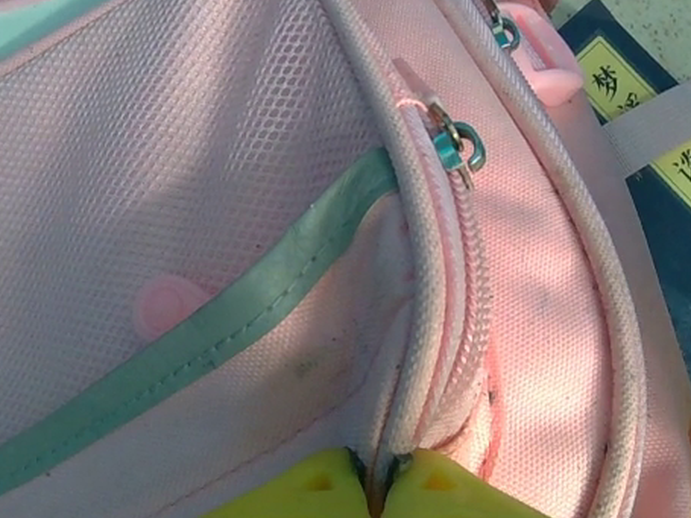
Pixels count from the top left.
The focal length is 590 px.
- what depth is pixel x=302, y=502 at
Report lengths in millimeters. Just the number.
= 73
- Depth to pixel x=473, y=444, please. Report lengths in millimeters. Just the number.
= 95
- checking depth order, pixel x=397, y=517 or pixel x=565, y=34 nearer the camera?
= pixel x=397, y=517
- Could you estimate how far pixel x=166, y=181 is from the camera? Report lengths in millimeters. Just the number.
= 121
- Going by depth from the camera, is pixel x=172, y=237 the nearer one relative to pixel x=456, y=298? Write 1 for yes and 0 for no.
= 0
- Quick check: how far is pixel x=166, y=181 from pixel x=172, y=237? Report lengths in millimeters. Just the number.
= 12
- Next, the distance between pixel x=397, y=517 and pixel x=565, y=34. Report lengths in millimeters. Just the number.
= 276
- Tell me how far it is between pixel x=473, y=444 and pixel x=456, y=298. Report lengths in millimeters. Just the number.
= 25
